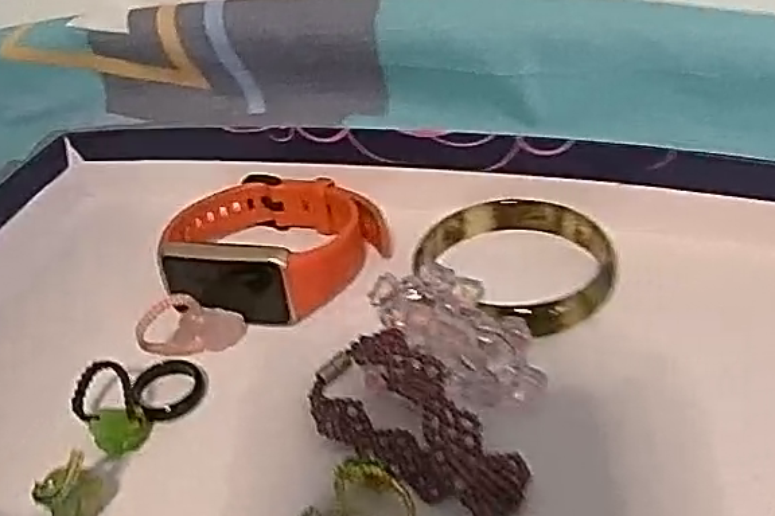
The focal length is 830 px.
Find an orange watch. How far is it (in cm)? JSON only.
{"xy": [272, 285], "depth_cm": 23.5}
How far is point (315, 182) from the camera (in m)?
0.27
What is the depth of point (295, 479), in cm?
20.2
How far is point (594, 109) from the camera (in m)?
0.32
